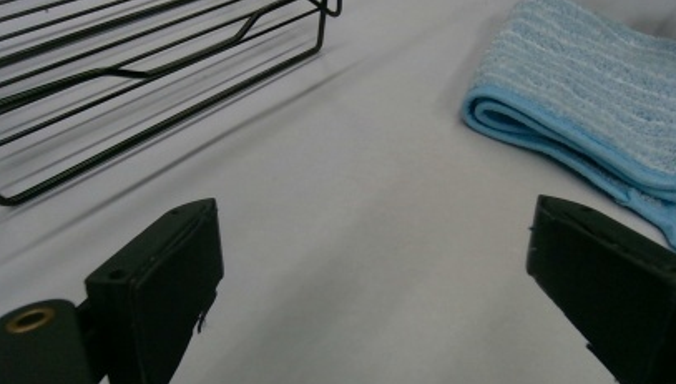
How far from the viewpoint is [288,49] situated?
0.832 feet

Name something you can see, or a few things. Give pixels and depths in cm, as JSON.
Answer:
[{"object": "towel", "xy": [590, 83], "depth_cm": 22.9}]

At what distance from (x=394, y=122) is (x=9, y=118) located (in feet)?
0.71

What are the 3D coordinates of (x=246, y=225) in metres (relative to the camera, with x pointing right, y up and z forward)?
(-0.044, -0.016, 0.172)

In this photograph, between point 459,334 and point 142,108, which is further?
point 142,108

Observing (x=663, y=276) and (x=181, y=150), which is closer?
(x=663, y=276)

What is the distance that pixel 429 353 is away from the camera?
0.15 meters

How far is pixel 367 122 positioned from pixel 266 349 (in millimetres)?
138

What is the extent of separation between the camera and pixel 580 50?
0.24 meters

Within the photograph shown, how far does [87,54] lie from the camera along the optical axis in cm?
23.1

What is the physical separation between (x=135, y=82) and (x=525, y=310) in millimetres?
249

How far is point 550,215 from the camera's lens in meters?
0.08

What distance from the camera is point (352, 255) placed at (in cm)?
16.9

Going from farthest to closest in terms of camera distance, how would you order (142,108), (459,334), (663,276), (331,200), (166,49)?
(166,49), (142,108), (331,200), (459,334), (663,276)

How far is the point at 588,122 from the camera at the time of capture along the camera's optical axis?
19.9 cm

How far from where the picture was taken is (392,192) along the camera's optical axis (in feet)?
0.63

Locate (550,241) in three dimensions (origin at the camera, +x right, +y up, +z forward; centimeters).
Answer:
(5.0, -1.2, 8.4)

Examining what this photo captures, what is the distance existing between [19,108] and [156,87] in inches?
2.86
